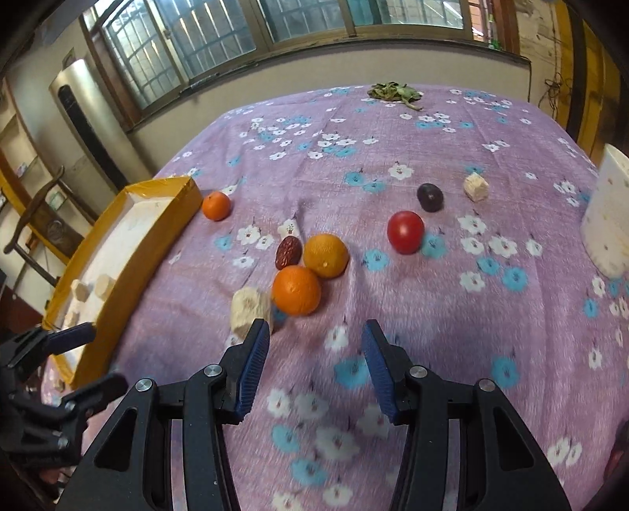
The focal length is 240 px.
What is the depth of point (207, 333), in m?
0.18
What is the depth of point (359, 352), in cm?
14.1
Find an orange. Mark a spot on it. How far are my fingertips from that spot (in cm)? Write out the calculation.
Where the fingertips would meet: at (314, 328), depth: about 12.9 cm
Orange: at (295, 293), depth: about 15.1 cm
Forward = object depth - fingertip depth = 15.1 - 12.9 = 2.2 cm
Right of the fingertips: about -1.2 cm
Down from the fingertips: about -1.7 cm
Distance = sqrt(forward^2 + right^2 + down^2) = sqrt(2.2^2 + (-1.2)^2 + (-1.7)^2) = 3.0 cm
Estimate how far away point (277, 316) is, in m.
0.17
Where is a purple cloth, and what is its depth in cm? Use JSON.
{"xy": [503, 297], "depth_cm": 13.4}
